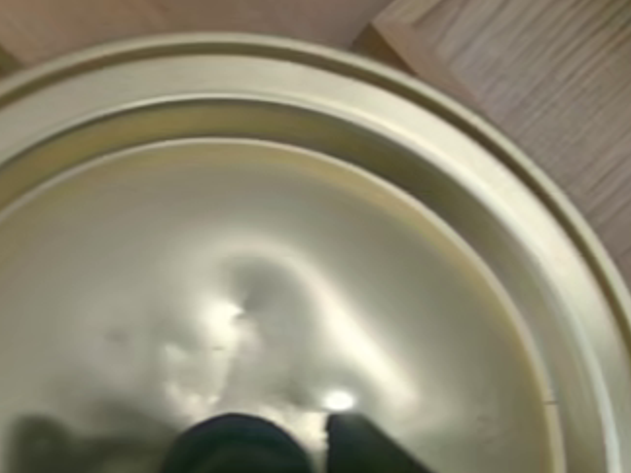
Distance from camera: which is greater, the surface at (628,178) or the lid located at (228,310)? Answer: The surface at (628,178), I'd say.
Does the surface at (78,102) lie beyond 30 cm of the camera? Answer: no
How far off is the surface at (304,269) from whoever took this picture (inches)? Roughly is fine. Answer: I'd estimate 6 in.
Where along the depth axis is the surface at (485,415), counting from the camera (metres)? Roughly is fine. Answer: 0.15 m, roughly.
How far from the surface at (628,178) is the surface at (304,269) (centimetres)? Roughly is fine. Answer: I'd say 14 cm.
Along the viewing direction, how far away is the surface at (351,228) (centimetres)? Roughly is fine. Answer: 15 cm, roughly.
